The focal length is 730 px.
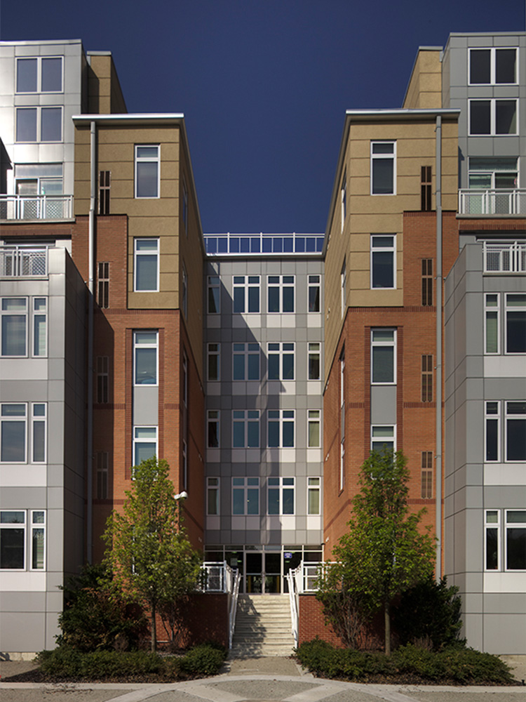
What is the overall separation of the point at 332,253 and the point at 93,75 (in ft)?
40.3

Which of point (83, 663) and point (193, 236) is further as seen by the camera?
point (193, 236)

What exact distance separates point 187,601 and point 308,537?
514 inches

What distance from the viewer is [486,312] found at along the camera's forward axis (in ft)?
70.3

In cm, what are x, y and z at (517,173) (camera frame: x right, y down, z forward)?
(948, -658, 2697)

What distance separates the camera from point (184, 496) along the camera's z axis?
21266 millimetres

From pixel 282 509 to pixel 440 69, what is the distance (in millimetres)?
20229

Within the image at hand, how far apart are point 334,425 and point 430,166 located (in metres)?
10.7

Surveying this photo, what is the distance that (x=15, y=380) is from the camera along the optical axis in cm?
2173

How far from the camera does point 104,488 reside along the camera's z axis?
78.1 feet

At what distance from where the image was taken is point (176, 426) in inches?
961

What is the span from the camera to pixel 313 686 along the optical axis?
17203mm

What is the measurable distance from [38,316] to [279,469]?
16.0 m

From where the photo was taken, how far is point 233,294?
1416 inches

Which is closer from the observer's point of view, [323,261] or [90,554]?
[90,554]

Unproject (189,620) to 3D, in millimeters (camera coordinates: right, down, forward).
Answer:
(-2200, 8016, 21562)

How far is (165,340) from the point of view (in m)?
24.8

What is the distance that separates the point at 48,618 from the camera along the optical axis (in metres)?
20.5

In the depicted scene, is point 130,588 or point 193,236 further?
point 193,236

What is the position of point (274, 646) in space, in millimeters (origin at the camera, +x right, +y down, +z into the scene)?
(360, 9174, 22562)

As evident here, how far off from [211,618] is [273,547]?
40.9 ft

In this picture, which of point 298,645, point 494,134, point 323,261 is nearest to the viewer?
point 298,645

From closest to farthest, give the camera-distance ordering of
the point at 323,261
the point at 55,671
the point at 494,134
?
1. the point at 55,671
2. the point at 494,134
3. the point at 323,261
